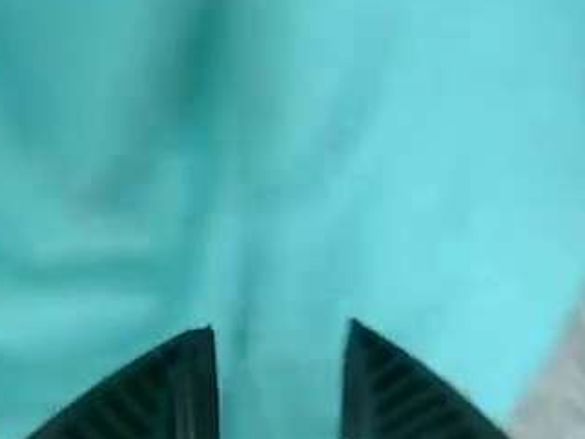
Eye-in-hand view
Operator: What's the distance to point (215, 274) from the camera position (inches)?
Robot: 6.9 in
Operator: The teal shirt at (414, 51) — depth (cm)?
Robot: 15.8 cm
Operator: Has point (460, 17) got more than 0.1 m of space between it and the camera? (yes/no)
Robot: yes
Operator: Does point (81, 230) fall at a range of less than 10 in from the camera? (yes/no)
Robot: yes
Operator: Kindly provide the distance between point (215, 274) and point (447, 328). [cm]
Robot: 5.2 cm
